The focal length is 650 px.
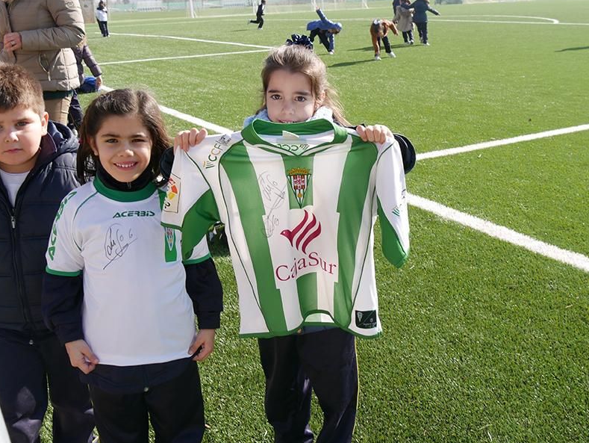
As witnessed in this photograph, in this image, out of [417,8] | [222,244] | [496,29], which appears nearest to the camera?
[222,244]

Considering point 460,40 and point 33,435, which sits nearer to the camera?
point 33,435

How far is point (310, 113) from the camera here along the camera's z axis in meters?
2.28

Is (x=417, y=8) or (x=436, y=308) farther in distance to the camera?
(x=417, y=8)

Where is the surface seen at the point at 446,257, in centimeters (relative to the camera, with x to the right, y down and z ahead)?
(99, 23, 427)

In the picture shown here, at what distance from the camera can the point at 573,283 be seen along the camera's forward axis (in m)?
3.84

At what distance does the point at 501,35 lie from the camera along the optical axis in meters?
21.0

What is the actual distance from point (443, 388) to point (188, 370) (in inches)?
51.4

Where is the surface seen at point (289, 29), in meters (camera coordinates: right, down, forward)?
(-0.23, -8.32, 27.94)

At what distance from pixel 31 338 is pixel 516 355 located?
2.16m

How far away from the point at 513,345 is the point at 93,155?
7.25 ft

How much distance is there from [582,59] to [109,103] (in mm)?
14609

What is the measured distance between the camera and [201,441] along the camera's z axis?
2.33 metres

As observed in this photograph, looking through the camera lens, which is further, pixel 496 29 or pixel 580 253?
pixel 496 29

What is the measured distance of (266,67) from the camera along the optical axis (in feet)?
7.74

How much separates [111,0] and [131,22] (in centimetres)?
2107

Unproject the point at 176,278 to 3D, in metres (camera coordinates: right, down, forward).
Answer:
(-0.37, 0.18, 2.08)

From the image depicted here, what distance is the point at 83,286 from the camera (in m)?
2.09

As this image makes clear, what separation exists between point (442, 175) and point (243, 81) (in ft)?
23.0

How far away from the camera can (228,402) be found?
2909 mm

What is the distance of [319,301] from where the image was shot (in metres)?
2.17

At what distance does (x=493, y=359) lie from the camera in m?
3.13

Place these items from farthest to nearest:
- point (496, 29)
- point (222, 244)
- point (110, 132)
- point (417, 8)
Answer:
point (496, 29)
point (417, 8)
point (222, 244)
point (110, 132)
